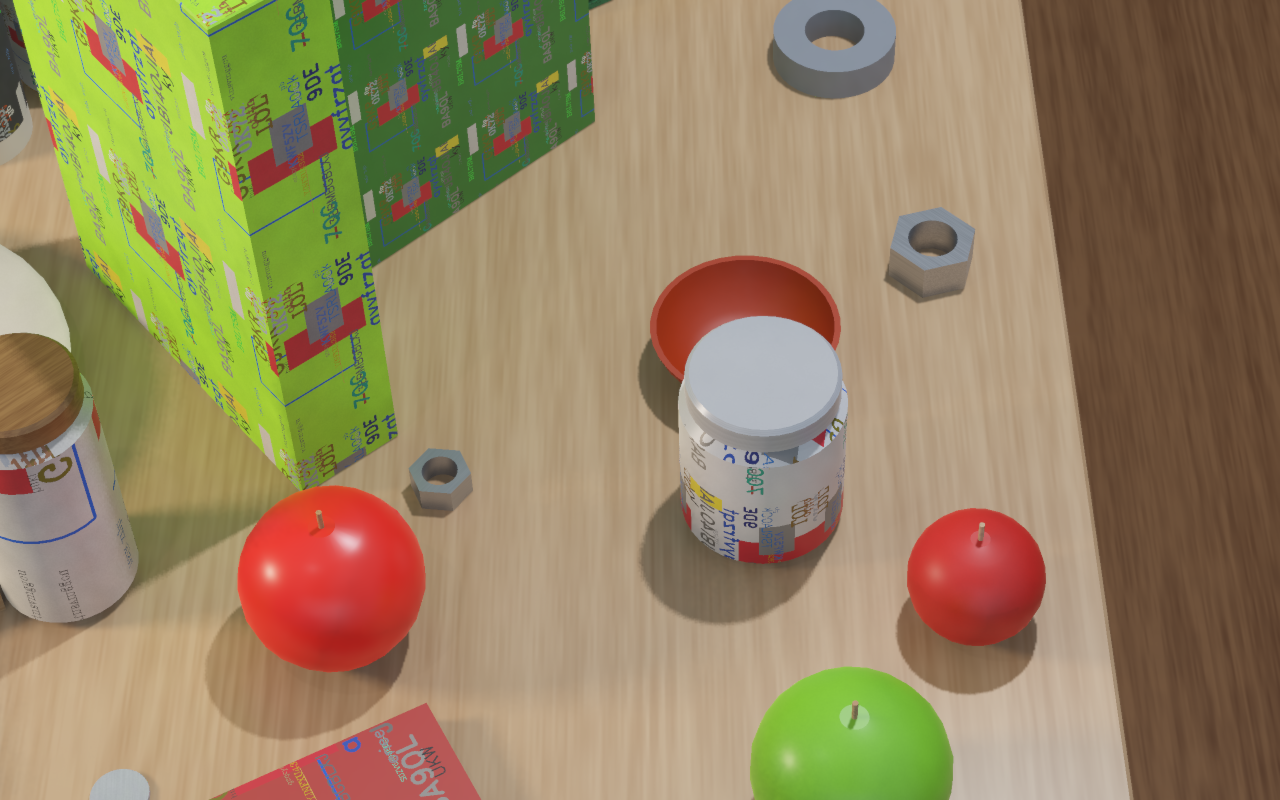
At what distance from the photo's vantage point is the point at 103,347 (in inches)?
51.54

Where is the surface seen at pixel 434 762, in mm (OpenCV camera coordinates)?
(-88, 156, 1137)

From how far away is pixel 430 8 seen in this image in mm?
1253

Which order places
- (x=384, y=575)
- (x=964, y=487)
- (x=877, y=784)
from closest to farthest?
(x=877, y=784), (x=384, y=575), (x=964, y=487)

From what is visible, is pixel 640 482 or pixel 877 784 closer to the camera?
pixel 877 784

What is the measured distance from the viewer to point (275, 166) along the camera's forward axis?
3.588 feet

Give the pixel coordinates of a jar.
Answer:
(762,439)

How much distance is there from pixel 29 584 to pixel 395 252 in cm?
27.4

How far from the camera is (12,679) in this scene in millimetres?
1184

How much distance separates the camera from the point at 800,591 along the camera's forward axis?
3.945 ft

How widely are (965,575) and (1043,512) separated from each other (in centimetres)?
10.0

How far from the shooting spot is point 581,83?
1372 mm

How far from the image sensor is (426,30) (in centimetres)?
126.0

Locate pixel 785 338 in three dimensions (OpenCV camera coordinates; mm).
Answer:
(64, -27, 1172)

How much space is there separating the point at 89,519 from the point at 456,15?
0.30 metres

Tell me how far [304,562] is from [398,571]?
4.1 centimetres

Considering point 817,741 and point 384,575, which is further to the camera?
point 384,575

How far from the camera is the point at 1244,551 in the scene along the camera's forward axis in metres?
2.29
